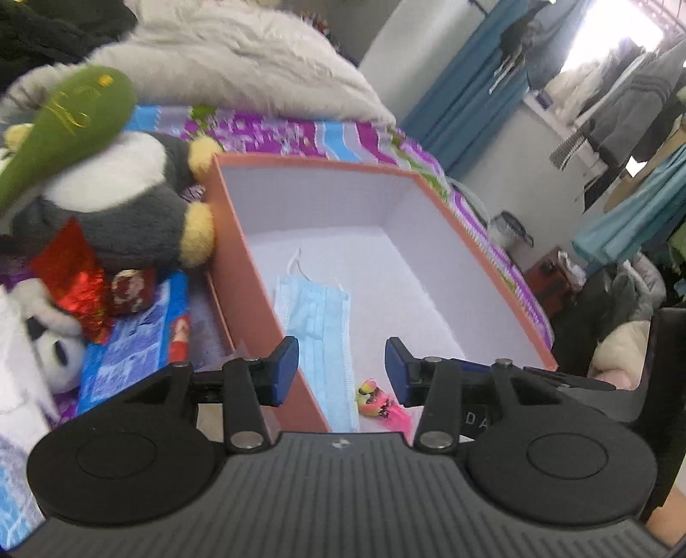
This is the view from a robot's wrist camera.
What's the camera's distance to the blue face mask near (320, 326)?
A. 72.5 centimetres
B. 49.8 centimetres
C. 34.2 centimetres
C. 34.2 centimetres
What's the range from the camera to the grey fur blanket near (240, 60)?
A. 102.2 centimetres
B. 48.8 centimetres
B. 48.8 centimetres
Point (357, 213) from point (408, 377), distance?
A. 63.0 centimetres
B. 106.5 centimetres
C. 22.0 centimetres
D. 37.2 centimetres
D. 37.2 centimetres
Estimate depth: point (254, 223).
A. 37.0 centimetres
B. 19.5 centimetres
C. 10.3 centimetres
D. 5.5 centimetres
A. 37.0 centimetres
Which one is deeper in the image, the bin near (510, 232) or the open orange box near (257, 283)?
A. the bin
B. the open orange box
A. the bin
